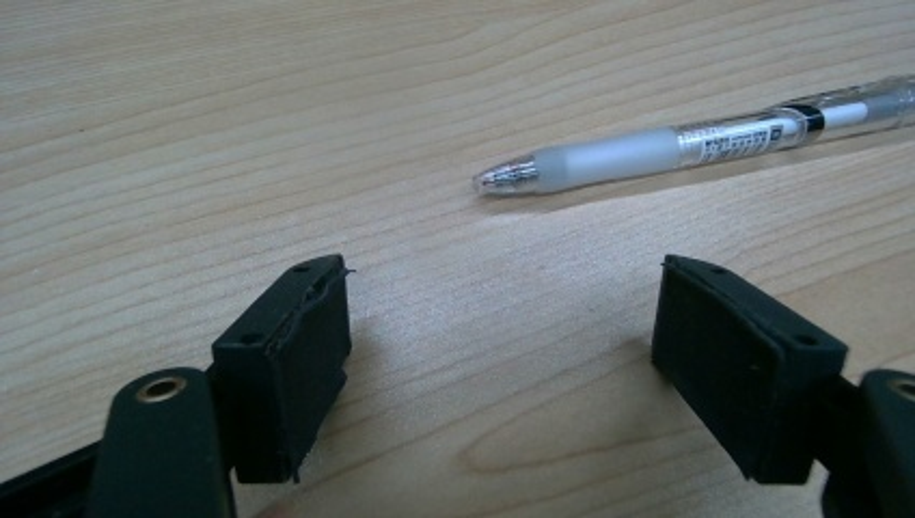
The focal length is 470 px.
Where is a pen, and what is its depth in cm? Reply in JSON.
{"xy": [693, 145], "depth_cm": 12.6}
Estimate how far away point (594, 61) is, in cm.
15.6
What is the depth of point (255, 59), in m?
0.157
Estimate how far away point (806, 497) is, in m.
0.082
